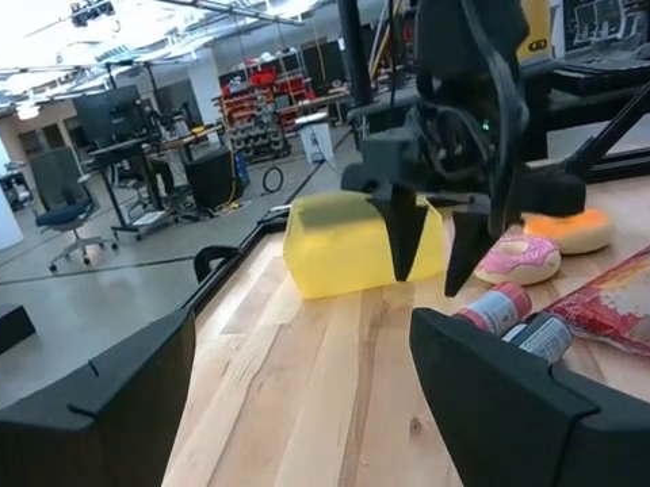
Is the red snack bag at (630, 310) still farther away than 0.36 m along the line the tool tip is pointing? no
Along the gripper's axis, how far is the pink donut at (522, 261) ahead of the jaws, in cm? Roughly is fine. Roughly 30 cm ahead of the tips.
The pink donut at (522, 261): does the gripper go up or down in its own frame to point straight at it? In the end effector's frame, the vertical direction toward the pink donut at (522, 261) is down.
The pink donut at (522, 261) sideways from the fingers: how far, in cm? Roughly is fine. It comes to 24 cm to the right.
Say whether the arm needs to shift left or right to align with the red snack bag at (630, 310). From what I can see, right.
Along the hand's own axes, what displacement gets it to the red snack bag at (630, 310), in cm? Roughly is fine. Move 27 cm to the right, 10 cm down and 20 cm forward.
